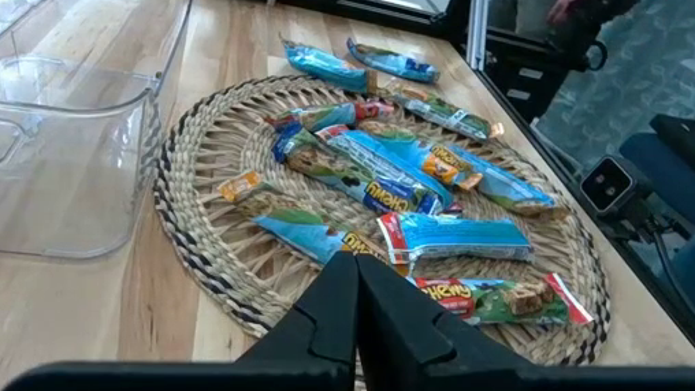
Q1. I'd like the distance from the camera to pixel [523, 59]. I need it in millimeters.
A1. 920 millimeters

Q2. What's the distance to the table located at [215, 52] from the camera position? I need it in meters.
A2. 0.492 meters

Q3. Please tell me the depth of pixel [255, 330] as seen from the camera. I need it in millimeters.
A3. 223 millimeters

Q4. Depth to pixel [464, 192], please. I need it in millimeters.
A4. 359 millimeters

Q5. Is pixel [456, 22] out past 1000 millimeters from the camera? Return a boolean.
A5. false

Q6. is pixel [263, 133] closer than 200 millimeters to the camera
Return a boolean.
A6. false

